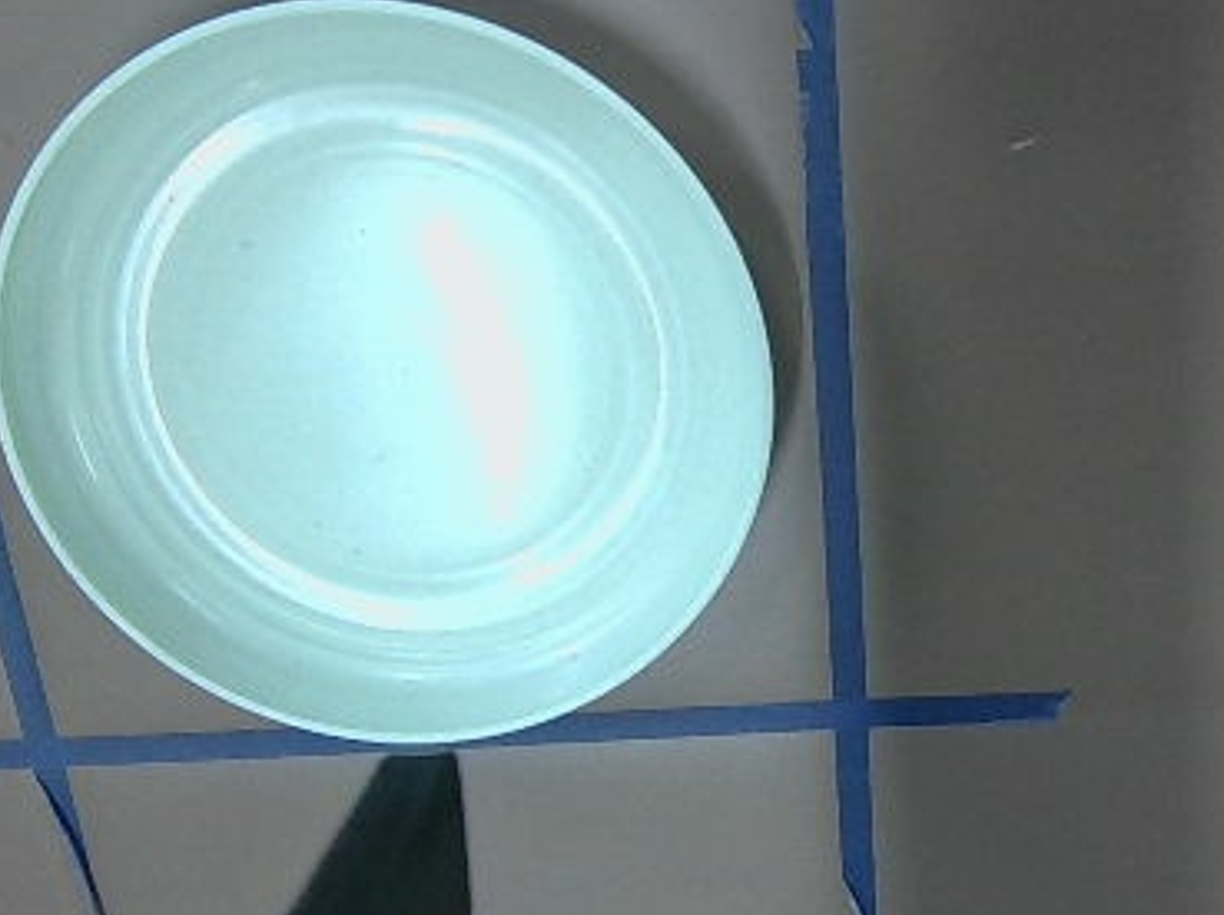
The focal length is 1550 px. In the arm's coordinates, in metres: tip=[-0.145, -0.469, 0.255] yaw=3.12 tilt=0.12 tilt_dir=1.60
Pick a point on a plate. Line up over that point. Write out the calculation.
Plate: at (379, 372)
Spot straight below the gripper: (873, 242)
Offset right in the image ≈ -0.129 m
Offset up in the image ≈ -0.030 m
Image right, in the arm's axes = (cos(yaw), sin(yaw)) = (cos(3.12), sin(3.12)) = (-1.000, 0.022)
Image up, in the arm's axes = (-sin(yaw), cos(yaw)) = (-0.022, -1.000)
Move = offset right * image right + offset up * image up = -0.129 * (-1.000, 0.022) + (-0.030) * (-0.022, -1.000) = (0.130, 0.027) m
Goal = tip + move = (-0.145, -0.469) + (0.130, 0.027) = (-0.015, -0.442) m
Length of the move = sqrt(0.130^2 + 0.027^2) = 0.133 m
Lined up before moving (within 0.02 m)? 0.133 >= 0.02, so no
